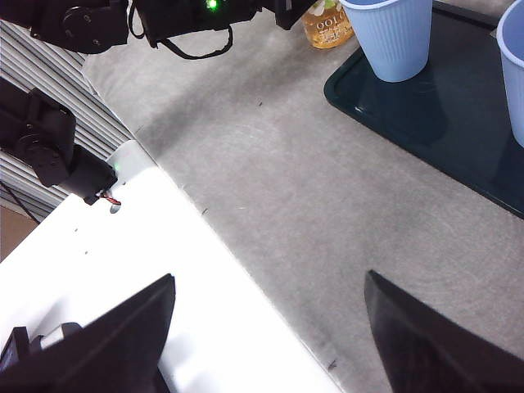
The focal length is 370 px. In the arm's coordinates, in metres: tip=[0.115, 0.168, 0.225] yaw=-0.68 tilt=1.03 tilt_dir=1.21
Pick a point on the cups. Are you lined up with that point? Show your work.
Cups: at (392, 37)
Going straight down, the gripper lands at: (396, 371)
Gap right in the image ~ 0.060 m
Gap up in the image ~ 0.260 m
Image right, in the arm's axes = (cos(yaw), sin(yaw)) = (cos(-0.68), sin(-0.68)) = (0.778, -0.629)
Image up, in the arm's axes = (-sin(yaw), cos(yaw)) = (0.629, 0.778)
Move = gap right * image right + gap up * image up = 0.060 * (0.778, -0.629) + 0.260 * (0.629, 0.778) = (0.210, 0.165) m
Target = tip + move = (0.115, 0.168) + (0.210, 0.165) = (0.325, 0.333) m
Length of the move = sqrt(0.210**2 + 0.165**2) = 0.267 m
Lined up (within 0.02 m)? 0.267 >= 0.02, so no
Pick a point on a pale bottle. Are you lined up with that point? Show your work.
Pale bottle: at (327, 28)
Going straight down, the gripper lands at: (396, 371)
Gap right in the image ~ -0.004 m
Gap up in the image ~ 0.362 m
Image right, in the arm's axes = (cos(yaw), sin(yaw)) = (cos(-0.68), sin(-0.68)) = (0.778, -0.629)
Image up, in the arm's axes = (-sin(yaw), cos(yaw)) = (0.629, 0.778)
Move = gap right * image right + gap up * image up = -0.004 * (0.778, -0.629) + 0.362 * (0.629, 0.778) = (0.225, 0.284) m
Target = tip + move = (0.115, 0.168) + (0.225, 0.284) = (0.340, 0.452) m
Length of the move = sqrt(0.225**2 + 0.284**2) = 0.362 m
Lined up (within 0.02 m)? 0.362 >= 0.02, so no
